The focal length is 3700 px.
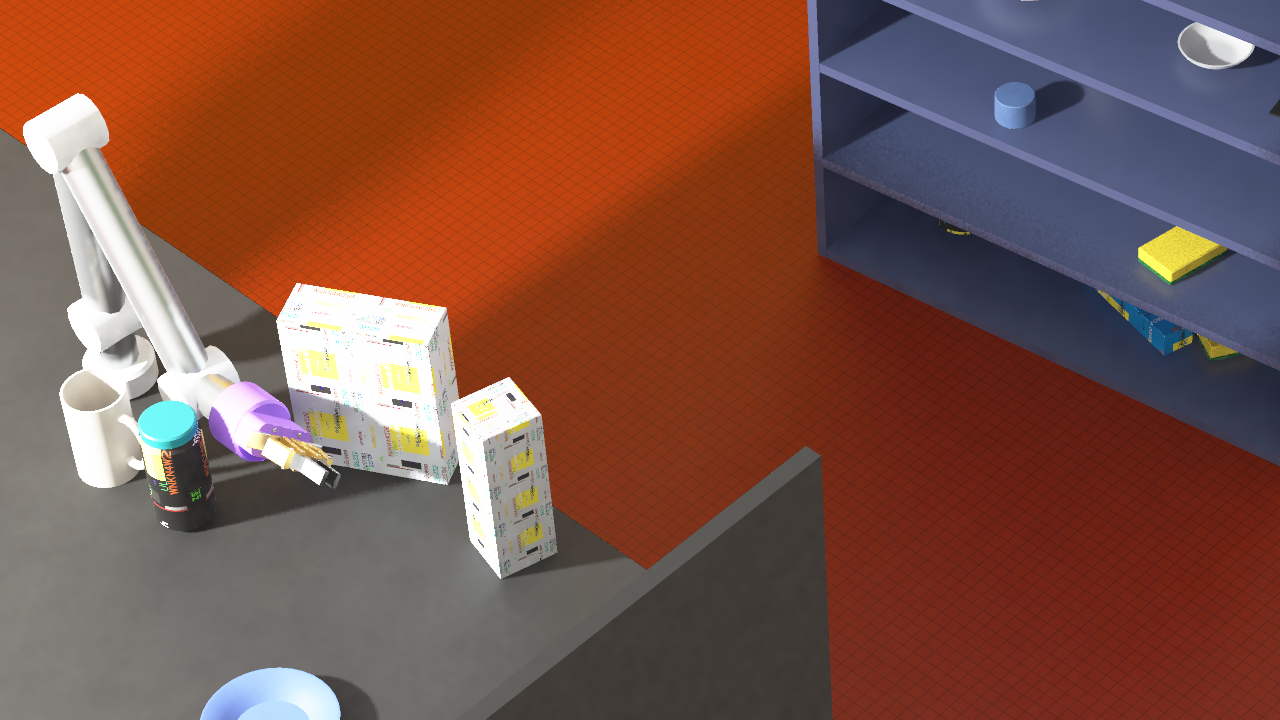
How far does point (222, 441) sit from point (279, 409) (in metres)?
0.07

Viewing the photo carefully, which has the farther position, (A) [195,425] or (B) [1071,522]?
(B) [1071,522]

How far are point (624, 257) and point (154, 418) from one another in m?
1.71

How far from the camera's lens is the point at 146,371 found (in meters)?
4.07

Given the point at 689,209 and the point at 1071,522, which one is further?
the point at 689,209

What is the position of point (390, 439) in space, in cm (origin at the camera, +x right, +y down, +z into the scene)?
(-26.5, 8.4, 393.2)

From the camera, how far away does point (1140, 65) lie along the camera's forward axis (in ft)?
16.01

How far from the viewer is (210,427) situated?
3.89 metres

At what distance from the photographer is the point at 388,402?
3.89 metres

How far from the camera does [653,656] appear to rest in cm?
344.2

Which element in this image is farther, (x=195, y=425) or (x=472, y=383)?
(x=472, y=383)

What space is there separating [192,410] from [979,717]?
1.37 metres

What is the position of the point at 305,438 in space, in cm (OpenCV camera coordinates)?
(-35.0, 8.2, 387.5)

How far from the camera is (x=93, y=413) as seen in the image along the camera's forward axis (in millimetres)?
3909

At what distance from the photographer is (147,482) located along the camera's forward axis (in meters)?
3.99

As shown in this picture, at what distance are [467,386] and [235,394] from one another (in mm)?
1442

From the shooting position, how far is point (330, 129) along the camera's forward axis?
5747 millimetres
